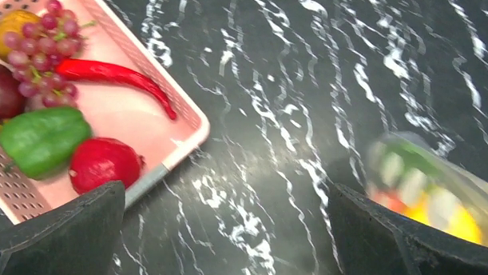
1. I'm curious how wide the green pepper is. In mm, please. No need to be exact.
84 millimeters
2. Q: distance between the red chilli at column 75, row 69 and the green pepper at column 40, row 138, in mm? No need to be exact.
99 millimeters
